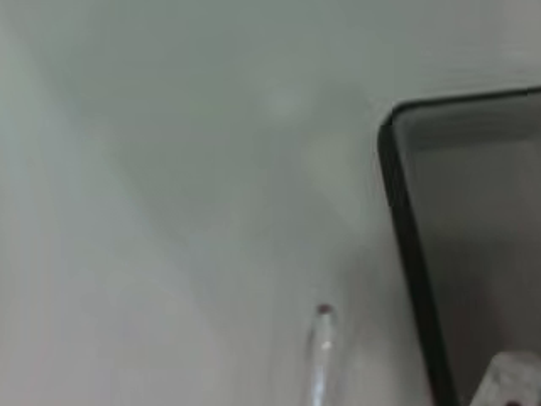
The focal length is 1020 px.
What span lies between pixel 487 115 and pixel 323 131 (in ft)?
0.164

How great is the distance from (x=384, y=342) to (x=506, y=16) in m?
0.117

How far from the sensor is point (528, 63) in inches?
13.19

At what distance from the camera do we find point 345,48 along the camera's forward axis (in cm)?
32.8

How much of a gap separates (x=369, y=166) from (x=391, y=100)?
0.078 feet

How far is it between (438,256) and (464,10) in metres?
0.086

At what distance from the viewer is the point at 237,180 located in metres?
0.310

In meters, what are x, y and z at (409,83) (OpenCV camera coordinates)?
(0.044, -0.038, 0.328)

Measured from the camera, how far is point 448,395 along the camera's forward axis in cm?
30.0

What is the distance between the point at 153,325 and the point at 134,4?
0.334 feet

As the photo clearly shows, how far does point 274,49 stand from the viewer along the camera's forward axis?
324mm

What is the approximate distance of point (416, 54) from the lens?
0.331 m

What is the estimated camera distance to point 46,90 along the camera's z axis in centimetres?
30.7

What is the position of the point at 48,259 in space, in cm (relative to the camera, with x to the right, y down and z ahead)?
(-6.4, 1.6, 29.4)

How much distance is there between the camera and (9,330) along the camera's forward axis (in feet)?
0.944

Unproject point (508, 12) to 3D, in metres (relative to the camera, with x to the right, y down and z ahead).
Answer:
(0.078, -0.063, 0.340)

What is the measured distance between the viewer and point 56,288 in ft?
0.961

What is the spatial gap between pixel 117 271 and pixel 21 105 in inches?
2.31
